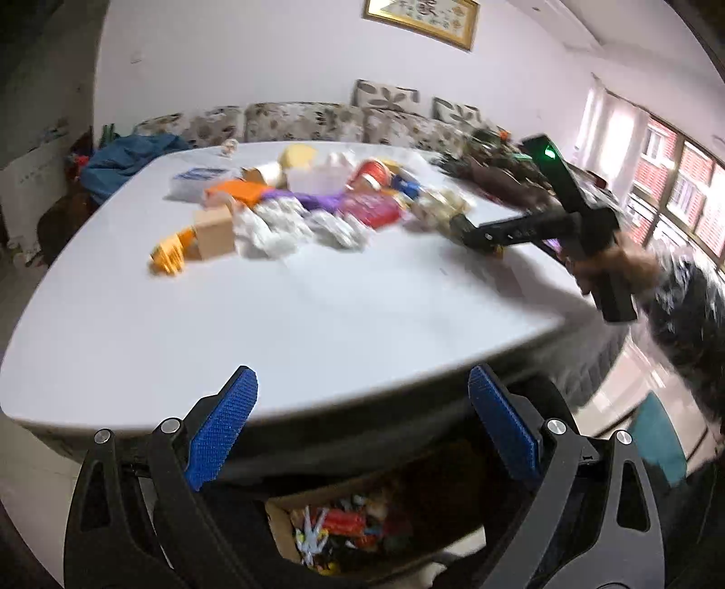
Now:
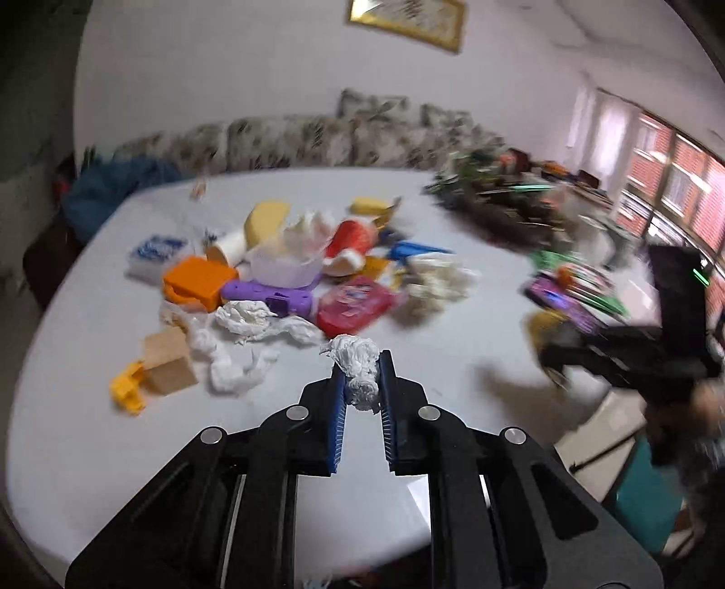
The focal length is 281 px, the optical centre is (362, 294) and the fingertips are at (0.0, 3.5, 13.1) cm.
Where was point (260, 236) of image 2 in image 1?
[293, 164]
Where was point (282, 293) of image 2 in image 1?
[312, 196]
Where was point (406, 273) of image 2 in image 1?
[415, 198]
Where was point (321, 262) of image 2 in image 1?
[345, 185]
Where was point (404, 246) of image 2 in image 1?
[414, 185]
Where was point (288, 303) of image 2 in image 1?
[318, 203]
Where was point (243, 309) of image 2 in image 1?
[281, 201]
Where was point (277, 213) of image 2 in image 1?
[306, 153]
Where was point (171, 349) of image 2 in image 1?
[221, 215]
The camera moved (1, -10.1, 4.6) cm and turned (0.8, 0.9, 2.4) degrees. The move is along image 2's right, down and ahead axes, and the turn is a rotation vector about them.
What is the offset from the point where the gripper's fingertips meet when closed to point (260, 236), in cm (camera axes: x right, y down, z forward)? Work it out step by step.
Match in image 1: (293, 164)
Lens distortion: too large to triangulate
Estimated depth ≈ 30.5 cm
Right of the camera ≈ -11.8 cm
Down from the camera ≈ -6.7 cm
From the fingertips = (right, down, depth) - fingertips = (-11.8, -6.7, 30.5) - (0.0, 3.5, 13.1) = (-11.8, -10.2, 17.4) cm
Would the fingertips close on that exact spot? no
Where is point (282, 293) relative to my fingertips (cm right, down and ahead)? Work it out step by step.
Match in image 1: (312, 196)
Lens distortion: small
Without the rotation = (312, 196) rotated by (-0.8, -0.9, -2.4) degrees = (304, 202)
Shift in y = 202 - 293 = -91 px
Pixels from centre = 202 - 294 = -92 px
Depth = (focal length × move down - pixels from centre × move ahead) / shift = (281 × (-10.1) - (-92) × 4.6) / (-91) = (-2838.1 - (-423.2)) / (-91) = -2414.9 / (-91) = 26.5 cm
Right of the camera ≈ -7.8 cm
Down from the camera ≈ -0.1 cm
From the fingertips = (right, down, depth) - fingertips = (-7.8, -0.1, 26.5) - (0.0, 3.5, 13.1) = (-7.8, -3.6, 13.4) cm
Would the fingertips close on that exact spot? no
